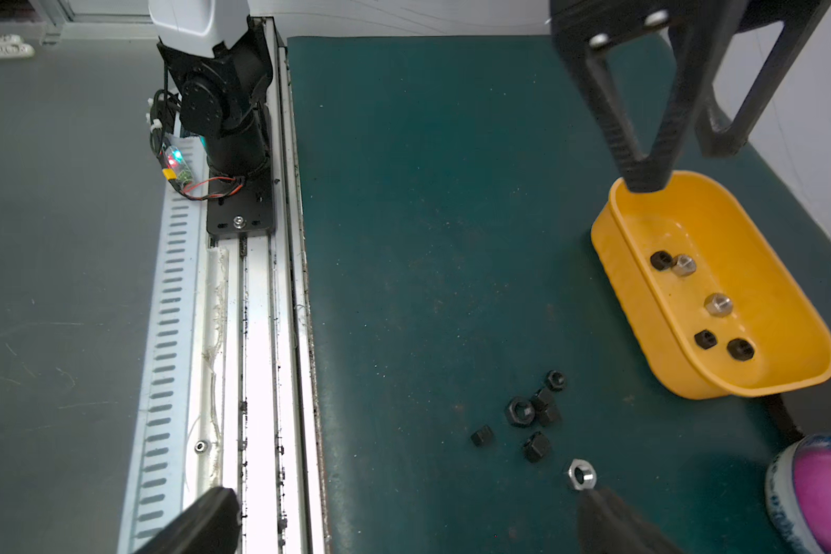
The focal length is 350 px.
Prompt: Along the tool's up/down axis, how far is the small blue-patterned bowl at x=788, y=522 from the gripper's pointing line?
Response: 18.9 cm down

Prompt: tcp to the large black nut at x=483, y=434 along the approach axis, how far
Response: 18.7 cm

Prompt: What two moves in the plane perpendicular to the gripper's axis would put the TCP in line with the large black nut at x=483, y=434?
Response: 7.7 cm to the right / 16.0 cm down

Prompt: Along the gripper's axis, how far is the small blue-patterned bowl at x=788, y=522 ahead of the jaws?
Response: 12.7 cm

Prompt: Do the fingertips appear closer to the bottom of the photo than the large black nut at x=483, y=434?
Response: yes

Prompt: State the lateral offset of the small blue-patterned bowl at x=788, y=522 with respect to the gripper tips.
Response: 31.8 cm to the right

